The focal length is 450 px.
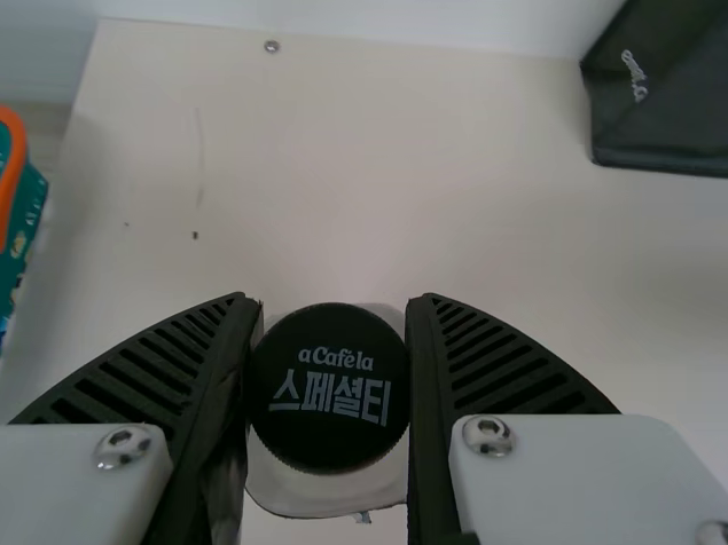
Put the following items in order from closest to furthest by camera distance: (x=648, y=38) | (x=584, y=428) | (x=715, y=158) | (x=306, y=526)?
(x=584, y=428), (x=306, y=526), (x=648, y=38), (x=715, y=158)

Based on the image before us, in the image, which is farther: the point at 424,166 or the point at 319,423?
the point at 424,166

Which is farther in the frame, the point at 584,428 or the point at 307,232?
the point at 307,232

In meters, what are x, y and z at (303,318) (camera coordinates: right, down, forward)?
(-0.015, 0.011, 0.110)

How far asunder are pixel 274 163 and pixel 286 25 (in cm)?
14.9

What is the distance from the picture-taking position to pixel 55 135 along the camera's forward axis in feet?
1.701

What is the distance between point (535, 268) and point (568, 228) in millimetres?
52

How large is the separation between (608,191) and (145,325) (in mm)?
420

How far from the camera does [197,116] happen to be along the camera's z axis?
1.329 feet

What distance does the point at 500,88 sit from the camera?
440 millimetres

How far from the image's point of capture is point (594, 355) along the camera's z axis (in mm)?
365

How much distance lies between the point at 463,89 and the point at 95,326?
0.389m

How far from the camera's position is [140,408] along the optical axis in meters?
0.080

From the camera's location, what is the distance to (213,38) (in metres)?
0.433

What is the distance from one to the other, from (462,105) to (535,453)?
418mm

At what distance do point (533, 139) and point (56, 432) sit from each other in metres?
0.441

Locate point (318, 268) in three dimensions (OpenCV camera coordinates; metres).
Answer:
(-0.038, -0.003, 0.370)

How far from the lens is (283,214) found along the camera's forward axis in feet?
1.253

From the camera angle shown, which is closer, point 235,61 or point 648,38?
point 648,38

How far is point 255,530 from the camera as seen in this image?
0.309m

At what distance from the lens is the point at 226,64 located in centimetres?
42.5

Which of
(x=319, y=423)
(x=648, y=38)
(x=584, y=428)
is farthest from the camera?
(x=648, y=38)

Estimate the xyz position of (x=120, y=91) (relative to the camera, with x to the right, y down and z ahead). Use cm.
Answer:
(-22.5, -16.8, 40.7)
